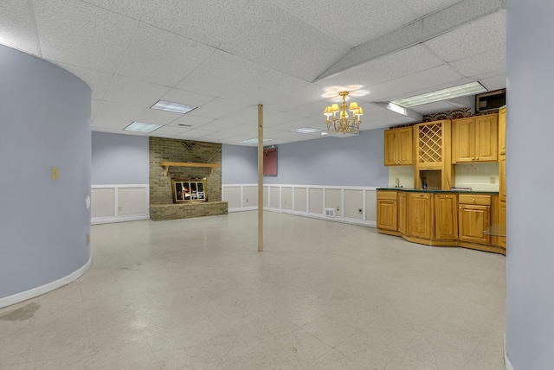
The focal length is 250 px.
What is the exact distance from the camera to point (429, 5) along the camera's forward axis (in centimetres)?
212

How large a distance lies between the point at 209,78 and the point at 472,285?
4276mm

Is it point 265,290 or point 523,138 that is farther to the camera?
point 265,290

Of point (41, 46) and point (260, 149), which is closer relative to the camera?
point (41, 46)

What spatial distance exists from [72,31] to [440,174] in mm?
6562

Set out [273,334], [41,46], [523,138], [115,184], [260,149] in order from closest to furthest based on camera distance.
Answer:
1. [523,138]
2. [273,334]
3. [41,46]
4. [260,149]
5. [115,184]

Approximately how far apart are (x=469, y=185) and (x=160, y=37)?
602cm

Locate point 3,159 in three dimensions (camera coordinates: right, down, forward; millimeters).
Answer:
(-2763, -258, 2557)

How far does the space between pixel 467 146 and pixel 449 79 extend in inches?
83.2

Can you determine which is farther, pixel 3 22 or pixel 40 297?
pixel 40 297

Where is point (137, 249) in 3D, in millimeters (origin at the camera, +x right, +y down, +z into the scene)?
(-2572, 1187, 4664)

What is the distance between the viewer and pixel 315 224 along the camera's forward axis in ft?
24.1

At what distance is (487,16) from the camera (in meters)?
2.12

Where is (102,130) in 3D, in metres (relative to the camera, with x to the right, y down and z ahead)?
(-4.88, -1.54, 7.10)

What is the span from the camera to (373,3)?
2.06 m

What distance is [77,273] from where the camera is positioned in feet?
10.8

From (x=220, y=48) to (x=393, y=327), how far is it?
10.4 feet

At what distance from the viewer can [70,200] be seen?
128 inches

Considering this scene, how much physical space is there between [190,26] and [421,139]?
5.27 metres

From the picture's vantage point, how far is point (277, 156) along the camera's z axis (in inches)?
403

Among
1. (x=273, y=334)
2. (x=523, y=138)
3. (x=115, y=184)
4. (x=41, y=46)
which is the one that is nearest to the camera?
(x=523, y=138)

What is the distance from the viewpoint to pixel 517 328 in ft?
4.96

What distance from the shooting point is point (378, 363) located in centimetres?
174
